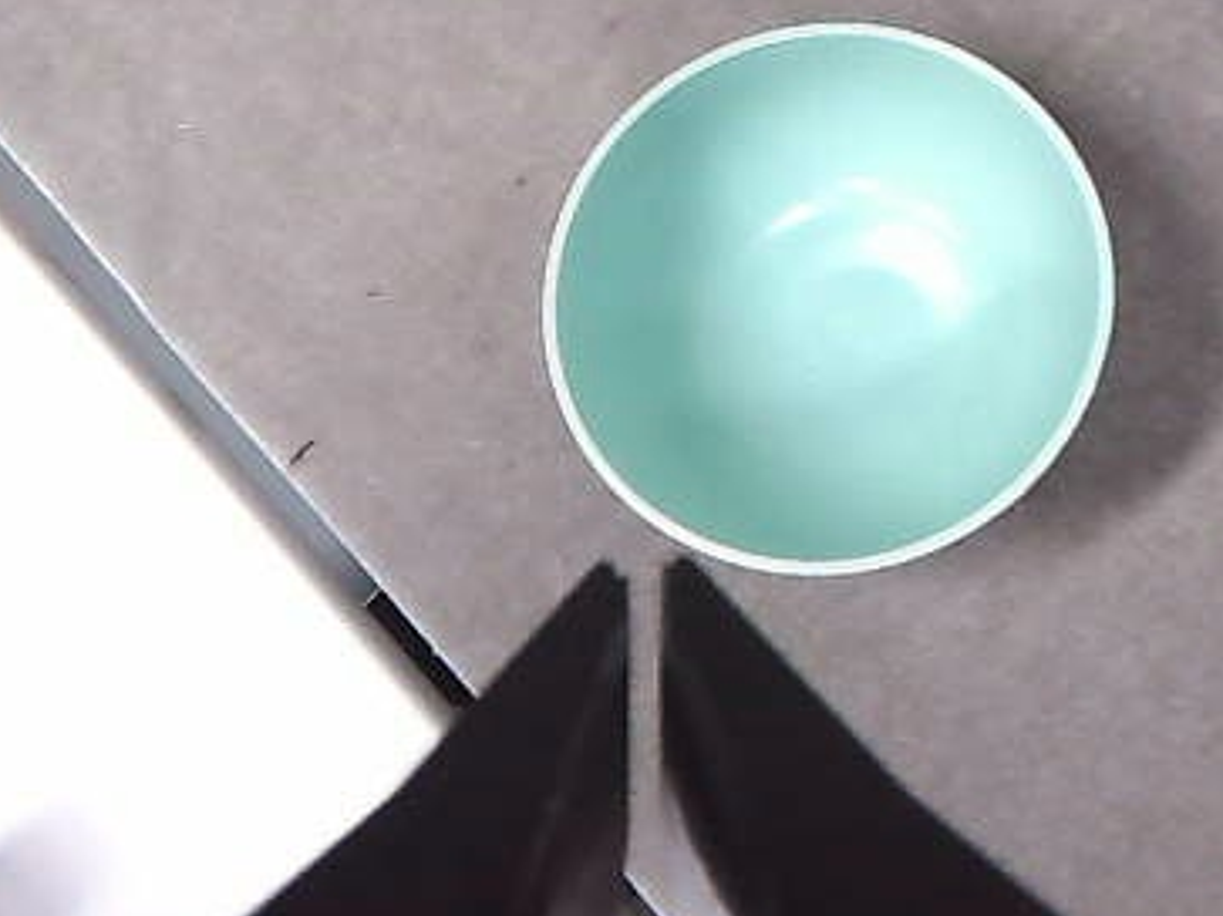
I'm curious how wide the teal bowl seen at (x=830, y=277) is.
11.7 centimeters

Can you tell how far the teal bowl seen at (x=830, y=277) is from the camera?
37.2 centimeters

